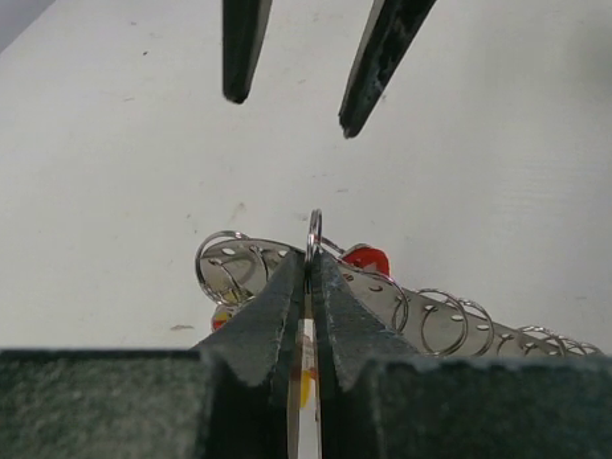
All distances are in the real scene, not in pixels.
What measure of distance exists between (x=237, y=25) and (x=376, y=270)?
8.9cm

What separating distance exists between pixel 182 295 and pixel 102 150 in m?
0.19

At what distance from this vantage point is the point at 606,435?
0.03 meters

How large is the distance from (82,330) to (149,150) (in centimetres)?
15.9

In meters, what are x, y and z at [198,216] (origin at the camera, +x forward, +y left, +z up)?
(0.359, 0.074, 0.009)

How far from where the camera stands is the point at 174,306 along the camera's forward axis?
319 millimetres

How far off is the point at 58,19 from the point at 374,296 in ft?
2.19

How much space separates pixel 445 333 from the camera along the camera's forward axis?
17.8 centimetres

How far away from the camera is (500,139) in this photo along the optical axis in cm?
31.6

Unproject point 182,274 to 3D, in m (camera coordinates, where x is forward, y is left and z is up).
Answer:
(0.332, 0.078, -0.028)

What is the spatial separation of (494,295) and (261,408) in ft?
0.76

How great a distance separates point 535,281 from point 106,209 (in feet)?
0.99

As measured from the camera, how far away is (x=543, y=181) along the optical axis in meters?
0.29

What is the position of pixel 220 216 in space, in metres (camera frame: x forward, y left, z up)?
(0.352, 0.058, 0.009)

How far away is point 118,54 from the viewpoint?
54.4cm

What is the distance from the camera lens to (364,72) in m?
0.11

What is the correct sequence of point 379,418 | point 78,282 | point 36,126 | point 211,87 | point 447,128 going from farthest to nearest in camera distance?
point 36,126, point 211,87, point 78,282, point 447,128, point 379,418

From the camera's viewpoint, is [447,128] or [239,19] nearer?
[239,19]

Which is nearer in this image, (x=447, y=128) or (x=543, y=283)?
(x=543, y=283)

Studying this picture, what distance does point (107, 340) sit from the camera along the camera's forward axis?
319 mm

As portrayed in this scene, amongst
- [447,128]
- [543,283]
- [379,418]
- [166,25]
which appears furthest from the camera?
[166,25]

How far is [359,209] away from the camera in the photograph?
1.043 ft
